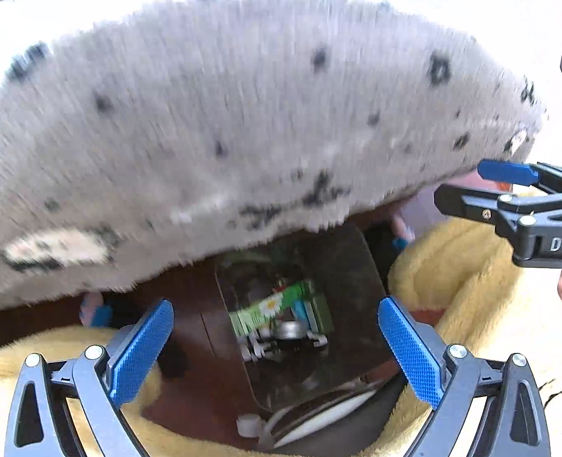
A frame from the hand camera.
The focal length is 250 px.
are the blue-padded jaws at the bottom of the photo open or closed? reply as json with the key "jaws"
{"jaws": "open"}
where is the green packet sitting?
the green packet is in the dark bin on the floor.
I want to know how far the spot at (389,109) is from the camera. In inches, please.
5.3
From where the camera stands, is the daisy at (273,306) or the spot at (341,121) closer?
spot at (341,121)
Between the spot at (379,413) and the spot at (360,105), which is further from where the shot was taken?
spot at (379,413)
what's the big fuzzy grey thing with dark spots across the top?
it's a piece of soft, fluffy fabric that looks like a blanket.
